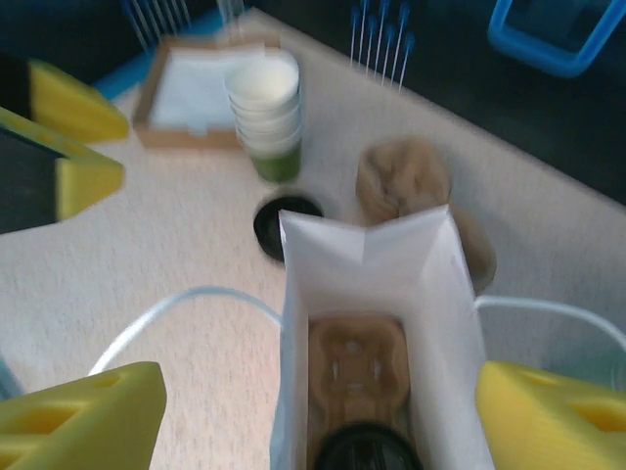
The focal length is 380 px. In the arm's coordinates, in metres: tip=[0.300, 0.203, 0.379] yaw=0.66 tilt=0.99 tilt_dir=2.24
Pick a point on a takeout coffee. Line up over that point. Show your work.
Takeout coffee: at (362, 452)
Spot straight below the gripper: (326, 438)
Gap right in the picture ≈ 0.028 m
Gap up in the picture ≈ -0.011 m
Picture right, in the arm's axes = (cos(yaw), sin(yaw)) = (cos(0.66), sin(0.66)) = (0.790, 0.613)
Picture up, in the arm's axes = (-sin(yaw), cos(yaw)) = (-0.613, 0.790)
Move = gap right × picture right + gap up × picture up = 0.028 × (0.790, 0.613) + (-0.011) × (-0.613, 0.790) = (0.029, 0.008) m
New position = tip + move = (0.300, 0.203) + (0.029, 0.008) = (0.329, 0.211) m
Distance to move = √(0.029² + 0.008²) = 0.030 m
Lined up before the move (within 0.02 m)? 0.030 ≥ 0.02, so no
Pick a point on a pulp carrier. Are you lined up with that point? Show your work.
Pulp carrier: at (357, 367)
Spot straight below the gripper: (326, 438)
Gap right in the picture ≈ 0.037 m
Gap up in the picture ≈ 0.079 m
Picture right, in the arm's axes = (cos(yaw), sin(yaw)) = (cos(0.66), sin(0.66)) = (0.790, 0.613)
Picture up, in the arm's axes = (-sin(yaw), cos(yaw)) = (-0.613, 0.790)
Move = gap right × picture right + gap up × picture up = 0.037 × (0.790, 0.613) + 0.079 × (-0.613, 0.790) = (-0.019, 0.085) m
New position = tip + move = (0.300, 0.203) + (-0.019, 0.085) = (0.281, 0.288) m
Distance to move = √((-0.019)² + 0.085²) = 0.087 m
Lined up (within 0.02 m)? 0.087 ≥ 0.02, so no
